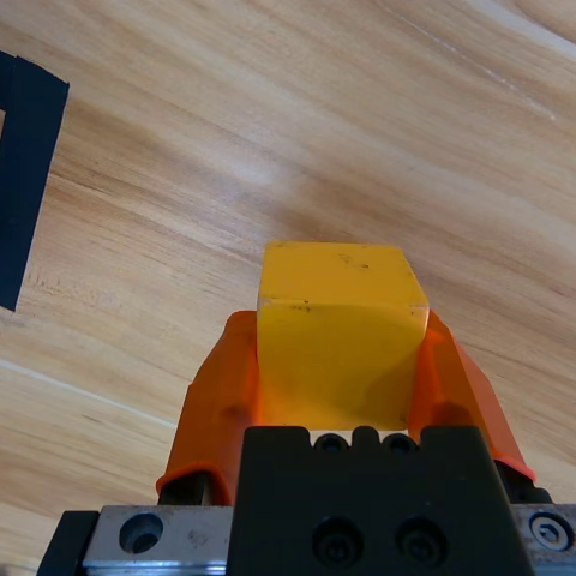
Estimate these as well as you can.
2 cm wide hole, the yellow cube pass or not
Write 1 for yes and 0 for no. 0
Range to the yellow cube? No need to be exact. 11 cm
